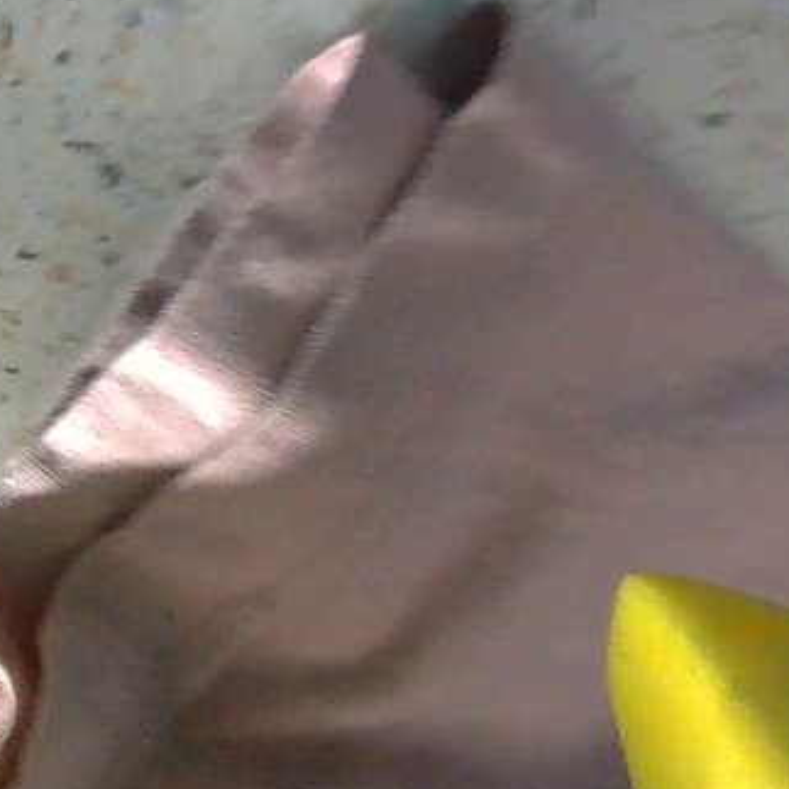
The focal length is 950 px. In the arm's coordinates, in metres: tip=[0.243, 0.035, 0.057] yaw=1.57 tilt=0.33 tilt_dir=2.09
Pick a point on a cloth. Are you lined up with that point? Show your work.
Cloth: at (448, 372)
Spot straight below the gripper: (209, 440)
Offset right in the image ≈ 0.035 m
Offset up in the image ≈ 0.006 m
Image right, in the arm's axes = (cos(yaw), sin(yaw)) = (cos(1.57), sin(1.57)) = (0.001, 1.000)
Image up, in the arm's axes = (-sin(yaw), cos(yaw)) = (-1.000, 0.001)
Move = offset right * image right + offset up * image up = 0.035 * (0.001, 1.000) + 0.006 * (-1.000, 0.001) = (-0.006, 0.035) m
Goal = tip + move = (0.243, 0.035) + (-0.006, 0.035) = (0.237, 0.070) m
Length of the move = sqrt((-0.006)^2 + 0.035^2) = 0.036 m
Lined up (within 0.02 m)? 0.036 >= 0.02, so no
